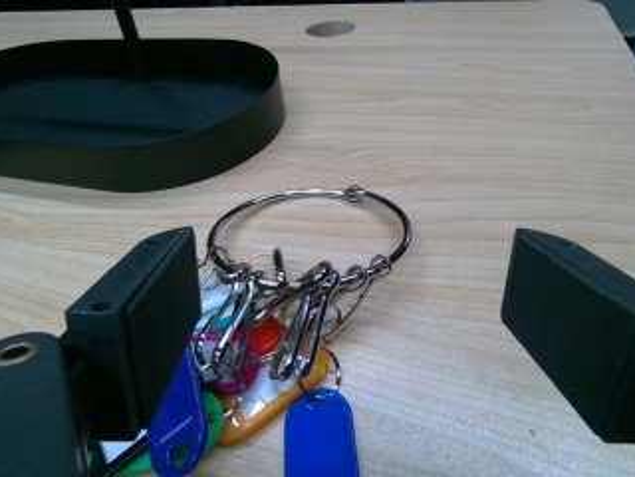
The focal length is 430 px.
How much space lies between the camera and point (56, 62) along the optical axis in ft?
1.254

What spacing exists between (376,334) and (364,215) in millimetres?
68

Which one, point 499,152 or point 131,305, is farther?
point 499,152

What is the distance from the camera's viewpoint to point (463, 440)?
0.422ft

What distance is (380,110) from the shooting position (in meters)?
0.289

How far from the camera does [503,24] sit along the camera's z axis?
15.36 inches

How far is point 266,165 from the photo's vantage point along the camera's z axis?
25.1 cm

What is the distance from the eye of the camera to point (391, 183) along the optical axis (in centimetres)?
22.6

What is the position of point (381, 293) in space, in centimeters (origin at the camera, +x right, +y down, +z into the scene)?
(2.6, 2.2, 17.3)

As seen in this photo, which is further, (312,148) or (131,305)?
(312,148)

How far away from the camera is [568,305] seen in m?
0.077

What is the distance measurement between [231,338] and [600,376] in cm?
10.7

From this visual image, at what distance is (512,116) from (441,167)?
2.95 inches

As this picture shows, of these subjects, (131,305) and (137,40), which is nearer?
(131,305)

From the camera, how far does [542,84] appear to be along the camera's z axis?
0.969 feet

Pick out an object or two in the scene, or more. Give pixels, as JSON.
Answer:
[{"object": "key ring", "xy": [294, 289]}]

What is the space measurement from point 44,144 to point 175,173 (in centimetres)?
7.4

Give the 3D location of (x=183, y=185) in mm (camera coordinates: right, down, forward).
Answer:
(-76, -30, 244)
